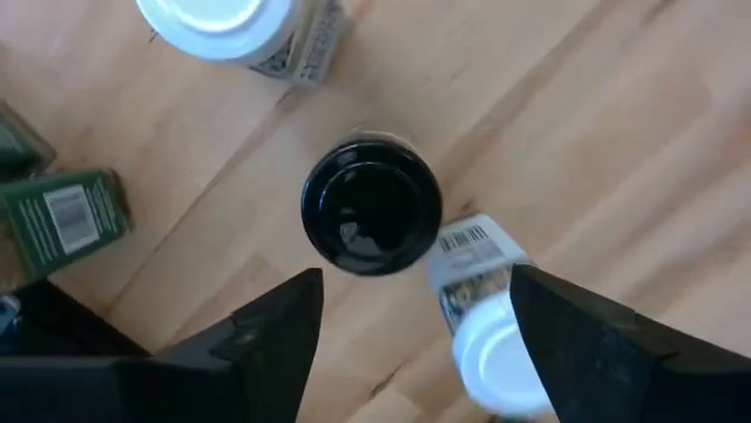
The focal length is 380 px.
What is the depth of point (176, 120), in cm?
21.3
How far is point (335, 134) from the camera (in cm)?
21.4
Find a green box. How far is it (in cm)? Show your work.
Position in the image: (65, 217)
Edges: (49, 175), (81, 257)
Apparent size = √((81 − 49)² + (257 − 175)²) = 88 px
Real size ≈ 4.3 cm
Distance from the camera = focal length × real size ÷ apparent size = 380 × 4.3 ÷ 88 = 18.6 cm
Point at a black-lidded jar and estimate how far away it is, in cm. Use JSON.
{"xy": [372, 208], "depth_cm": 11.6}
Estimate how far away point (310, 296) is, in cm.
9.2
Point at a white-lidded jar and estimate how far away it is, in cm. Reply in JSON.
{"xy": [499, 342], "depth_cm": 12.7}
